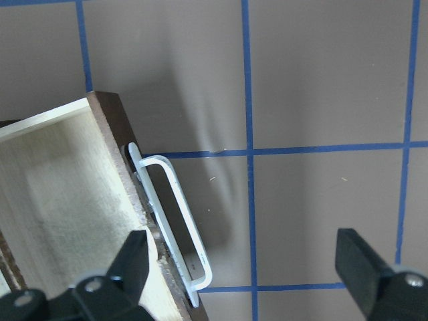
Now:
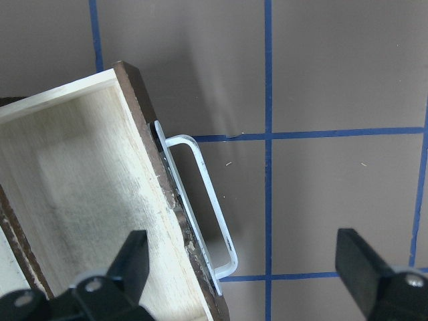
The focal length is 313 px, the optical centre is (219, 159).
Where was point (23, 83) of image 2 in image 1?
[20, 104]
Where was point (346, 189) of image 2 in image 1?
[327, 203]
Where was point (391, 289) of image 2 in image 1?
on the gripper
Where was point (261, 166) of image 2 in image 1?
[243, 181]
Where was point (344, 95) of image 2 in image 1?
[323, 112]
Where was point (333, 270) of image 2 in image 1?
[317, 282]
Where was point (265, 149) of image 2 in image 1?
[247, 164]
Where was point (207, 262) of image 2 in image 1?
[182, 275]
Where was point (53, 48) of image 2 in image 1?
[47, 71]
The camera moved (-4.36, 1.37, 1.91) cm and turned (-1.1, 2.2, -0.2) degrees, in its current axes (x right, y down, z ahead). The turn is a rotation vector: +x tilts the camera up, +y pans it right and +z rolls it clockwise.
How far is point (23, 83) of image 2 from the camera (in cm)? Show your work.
In image 1: (20, 104)
Lens distortion: small
Without the rotation = (20, 104) rotated by (1.1, -2.2, 0.2) degrees = (2, 96)
Parallax in x = 2 - 23 = -21 px
Pixels from centre = 2 - 219 = -217 px
Depth = (focal length * move right - pixels from centre * move ahead) / parallax = (313 * (-4.36) - (-217) * 1.91) / (-21) = (-1364.68 - (-414.47)) / (-21) = -950.21 / (-21) = 45.2 cm
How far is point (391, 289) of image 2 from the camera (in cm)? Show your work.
In image 1: it moves with the camera, so can't triangulate
Depth ~ 9.6 cm
